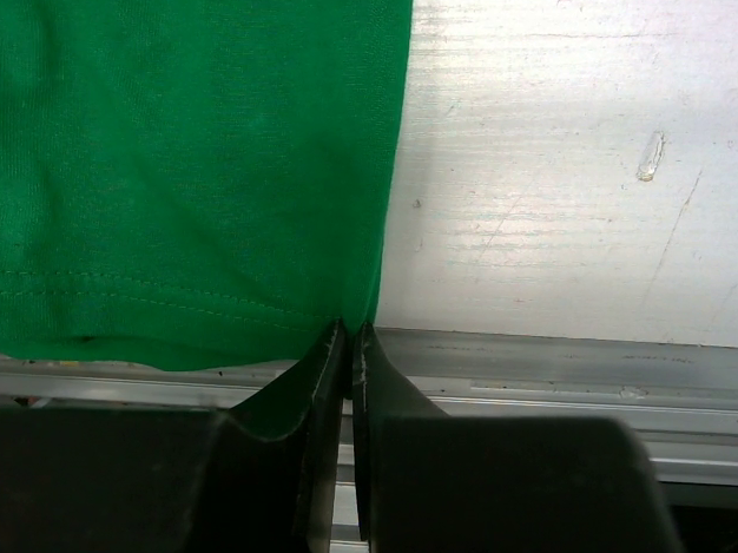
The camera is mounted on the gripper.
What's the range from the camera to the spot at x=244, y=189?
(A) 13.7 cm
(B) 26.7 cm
A

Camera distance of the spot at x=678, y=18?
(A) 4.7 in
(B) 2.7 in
A

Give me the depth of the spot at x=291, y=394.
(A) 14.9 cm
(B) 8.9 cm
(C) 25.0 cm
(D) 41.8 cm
B

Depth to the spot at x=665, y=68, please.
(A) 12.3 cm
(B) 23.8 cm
A

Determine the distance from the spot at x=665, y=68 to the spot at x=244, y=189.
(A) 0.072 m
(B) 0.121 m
B

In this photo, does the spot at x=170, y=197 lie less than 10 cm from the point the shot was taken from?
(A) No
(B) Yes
A

